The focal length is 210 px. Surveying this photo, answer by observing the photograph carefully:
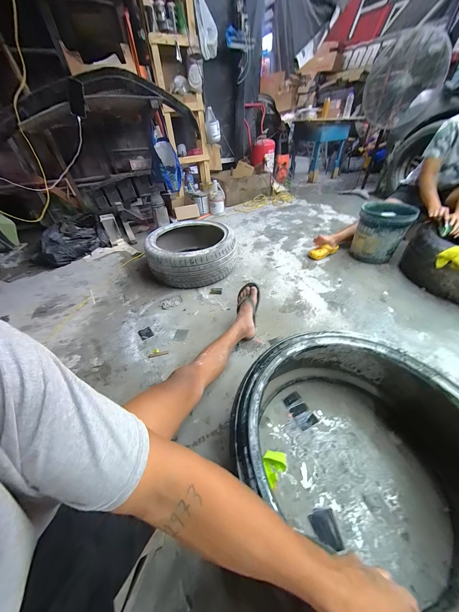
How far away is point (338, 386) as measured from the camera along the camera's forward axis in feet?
2.522

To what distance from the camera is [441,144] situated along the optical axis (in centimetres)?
122.0

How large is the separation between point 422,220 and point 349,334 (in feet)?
4.122

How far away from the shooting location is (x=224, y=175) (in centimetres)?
249.6

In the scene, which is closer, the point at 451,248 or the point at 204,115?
the point at 451,248

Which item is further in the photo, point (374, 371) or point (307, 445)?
point (374, 371)

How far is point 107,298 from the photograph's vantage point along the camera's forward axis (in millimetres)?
1238

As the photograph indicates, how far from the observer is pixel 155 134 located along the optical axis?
1.718m

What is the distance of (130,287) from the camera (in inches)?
51.51

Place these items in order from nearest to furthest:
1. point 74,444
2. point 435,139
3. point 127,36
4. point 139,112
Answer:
1. point 74,444
2. point 435,139
3. point 127,36
4. point 139,112

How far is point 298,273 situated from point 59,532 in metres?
1.369

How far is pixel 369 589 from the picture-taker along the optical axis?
0.782ft

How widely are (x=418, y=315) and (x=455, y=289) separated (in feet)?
0.711

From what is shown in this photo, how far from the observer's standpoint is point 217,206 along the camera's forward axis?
2.212 m

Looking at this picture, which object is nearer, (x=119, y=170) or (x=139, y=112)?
(x=139, y=112)

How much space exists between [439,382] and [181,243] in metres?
1.482

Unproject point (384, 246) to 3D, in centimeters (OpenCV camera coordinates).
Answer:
(96.1, -36.8, 128.6)

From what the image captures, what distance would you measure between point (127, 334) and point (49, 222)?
5.362 feet

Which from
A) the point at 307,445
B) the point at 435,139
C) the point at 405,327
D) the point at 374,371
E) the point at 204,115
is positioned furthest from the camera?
the point at 204,115

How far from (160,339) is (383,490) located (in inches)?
36.77

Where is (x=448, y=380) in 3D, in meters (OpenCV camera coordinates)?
(0.563, 0.191, 0.531)

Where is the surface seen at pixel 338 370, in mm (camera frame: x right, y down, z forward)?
(415, 247, 788)

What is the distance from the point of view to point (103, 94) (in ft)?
4.099
